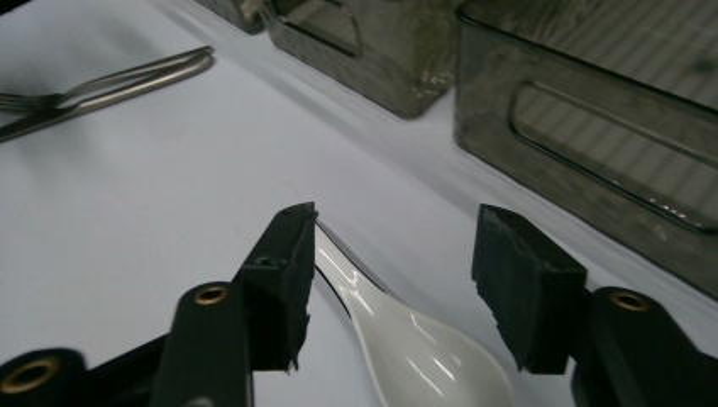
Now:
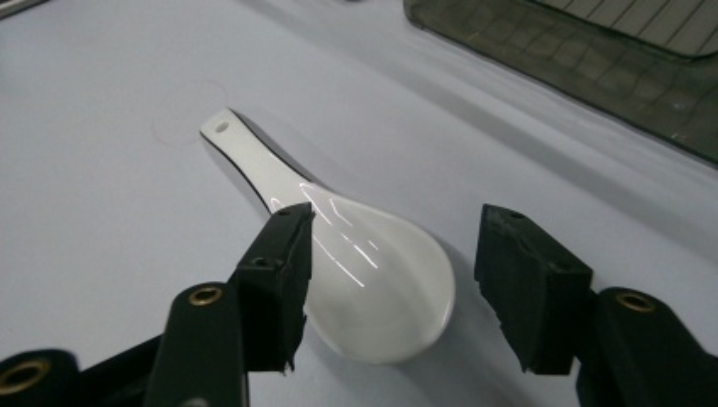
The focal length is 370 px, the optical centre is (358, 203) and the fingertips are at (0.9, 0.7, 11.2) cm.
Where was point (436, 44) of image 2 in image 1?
[481, 168]
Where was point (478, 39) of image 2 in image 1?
[517, 169]
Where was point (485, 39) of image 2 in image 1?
[522, 170]
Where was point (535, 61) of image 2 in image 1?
[567, 195]
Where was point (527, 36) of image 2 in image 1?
[558, 172]
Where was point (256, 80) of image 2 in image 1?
[325, 185]
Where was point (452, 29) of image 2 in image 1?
[495, 157]
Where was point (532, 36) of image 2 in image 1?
[563, 172]
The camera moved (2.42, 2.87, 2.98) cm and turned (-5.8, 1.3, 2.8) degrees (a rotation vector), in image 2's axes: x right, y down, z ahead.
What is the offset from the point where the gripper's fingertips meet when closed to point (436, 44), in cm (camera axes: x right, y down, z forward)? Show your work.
Match in image 1: (481, 168)
Lens distortion: small
Without the rotation = (481, 168) rotated by (5.8, -1.3, -2.8) degrees = (471, 124)
Disparity in y = 124 - 44 = 80 px
Pixels from centre = 124 - 203 = -79 px
Depth = (focal length * move down - pixels from centre * move ahead) / disparity = (370 * 2.87 - (-79) * 2.98) / 80 = (1061.9 - (-235.42)) / 80 = 1297.32 / 80 = 16.2 cm
Right of the camera = (x - centre x) * depth / focal length = (436 - 358) * 16.2 / 370 = 3.4 cm
Down from the camera = (y - centre y) * depth / focal length = (44 - 203) * 16.2 / 370 = -7.0 cm
From the fingertips = (right, down, depth) - fingertips = (3.4, -7.0, 16.2) - (0.9, 0.7, 11.2) = (2.5, -7.7, 5.0) cm
Is that point where the fingertips would close? no
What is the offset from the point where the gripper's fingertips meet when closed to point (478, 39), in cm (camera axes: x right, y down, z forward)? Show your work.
Match in image 1: (517, 169)
Lens distortion: small
Without the rotation = (517, 169) rotated by (5.8, -1.3, -2.8) degrees = (507, 124)
Disparity in y = 124 - 39 = 85 px
Pixels from centre = 124 - 203 = -79 px
Depth = (focal length * move down - pixels from centre * move ahead) / disparity = (370 * 2.87 - (-79) * 2.98) / 85 = (1061.9 - (-235.42)) / 85 = 1297.32 / 85 = 15.3 cm
Right of the camera = (x - centre x) * depth / focal length = (478 - 358) * 15.3 / 370 = 5.0 cm
Down from the camera = (y - centre y) * depth / focal length = (39 - 203) * 15.3 / 370 = -6.8 cm
From the fingertips = (right, down, depth) - fingertips = (5.0, -6.8, 15.3) - (0.9, 0.7, 11.2) = (4.1, -7.5, 4.1) cm
Is that point where the fingertips would close? no
